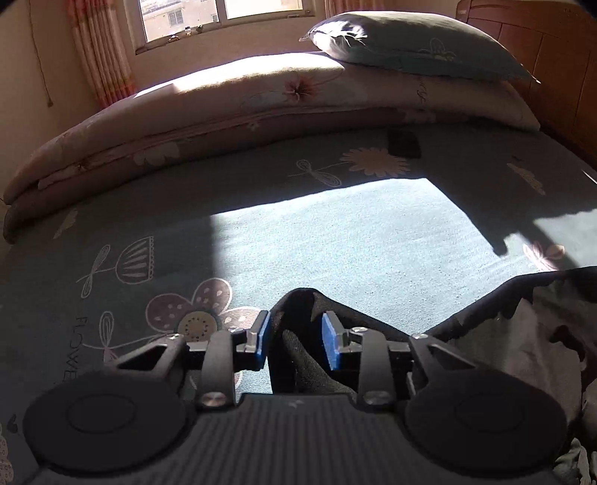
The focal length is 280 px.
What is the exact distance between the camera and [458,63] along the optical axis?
531 millimetres

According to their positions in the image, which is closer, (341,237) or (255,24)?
(341,237)

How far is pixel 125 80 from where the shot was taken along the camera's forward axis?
4.738 feet

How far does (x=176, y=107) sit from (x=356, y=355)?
2.203 feet

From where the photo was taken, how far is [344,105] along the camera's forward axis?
2.025 ft

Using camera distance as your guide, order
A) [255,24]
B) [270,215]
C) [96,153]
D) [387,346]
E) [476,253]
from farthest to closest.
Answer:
[255,24], [96,153], [270,215], [476,253], [387,346]

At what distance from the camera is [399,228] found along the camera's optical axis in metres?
0.40

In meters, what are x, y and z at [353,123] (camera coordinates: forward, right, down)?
(0.664, 0.150, -0.334)

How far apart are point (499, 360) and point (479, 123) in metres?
0.81

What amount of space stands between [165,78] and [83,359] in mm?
2015

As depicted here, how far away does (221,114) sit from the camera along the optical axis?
589 millimetres

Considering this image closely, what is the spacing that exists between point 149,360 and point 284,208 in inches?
15.68

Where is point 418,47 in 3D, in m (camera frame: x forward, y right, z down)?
(0.511, 0.305, -0.511)

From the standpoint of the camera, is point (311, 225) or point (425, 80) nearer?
point (311, 225)

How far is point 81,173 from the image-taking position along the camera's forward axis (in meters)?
0.57

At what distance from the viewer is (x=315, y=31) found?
62.9cm

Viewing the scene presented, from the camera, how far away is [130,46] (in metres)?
1.32

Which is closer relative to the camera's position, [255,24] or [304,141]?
[304,141]

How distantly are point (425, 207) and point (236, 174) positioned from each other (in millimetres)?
379

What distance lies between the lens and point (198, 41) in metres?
1.46

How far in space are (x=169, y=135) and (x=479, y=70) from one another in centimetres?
88.1

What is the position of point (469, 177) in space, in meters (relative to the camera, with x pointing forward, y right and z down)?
(0.490, 0.365, -0.156)

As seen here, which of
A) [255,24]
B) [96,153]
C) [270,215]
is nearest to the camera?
[270,215]
